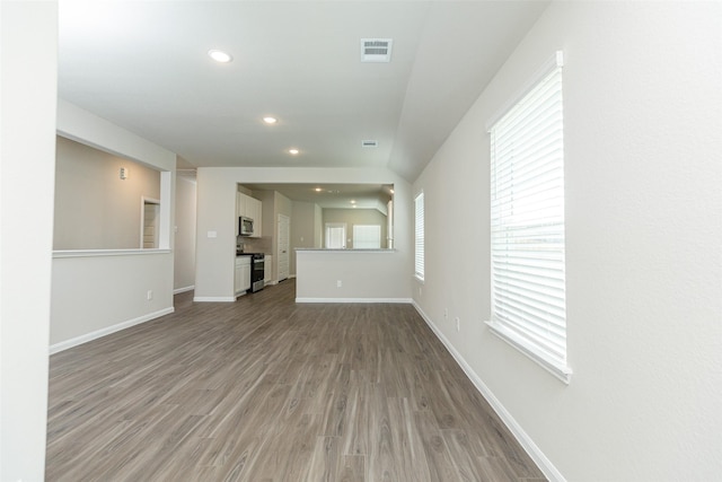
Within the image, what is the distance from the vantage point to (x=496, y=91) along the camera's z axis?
208cm

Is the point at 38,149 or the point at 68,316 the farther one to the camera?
the point at 68,316

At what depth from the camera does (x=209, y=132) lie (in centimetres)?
416

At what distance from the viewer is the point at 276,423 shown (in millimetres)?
1910

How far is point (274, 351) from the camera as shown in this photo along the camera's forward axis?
10.6ft

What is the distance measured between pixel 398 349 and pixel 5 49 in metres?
3.27

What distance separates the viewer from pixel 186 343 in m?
3.47

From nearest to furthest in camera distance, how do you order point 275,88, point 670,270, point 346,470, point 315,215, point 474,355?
point 670,270
point 346,470
point 474,355
point 275,88
point 315,215

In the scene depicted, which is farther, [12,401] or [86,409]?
[86,409]

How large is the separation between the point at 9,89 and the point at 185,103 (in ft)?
8.30

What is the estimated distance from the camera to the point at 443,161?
11.4 feet

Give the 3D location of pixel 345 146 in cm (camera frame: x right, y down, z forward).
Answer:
(-22, -139, 466)

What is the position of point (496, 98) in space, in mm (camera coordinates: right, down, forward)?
(892, -933, 2082)

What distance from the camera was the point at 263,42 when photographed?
7.48 feet

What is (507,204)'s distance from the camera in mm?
1968

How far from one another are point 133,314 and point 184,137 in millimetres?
2505

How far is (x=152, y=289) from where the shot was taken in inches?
184

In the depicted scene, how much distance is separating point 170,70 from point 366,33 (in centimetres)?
172

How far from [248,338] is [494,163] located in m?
3.17

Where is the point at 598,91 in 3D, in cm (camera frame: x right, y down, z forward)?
(88, -55, 118)

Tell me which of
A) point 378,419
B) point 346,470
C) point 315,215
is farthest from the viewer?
point 315,215

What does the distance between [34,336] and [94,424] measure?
114cm

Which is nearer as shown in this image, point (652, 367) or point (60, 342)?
point (652, 367)
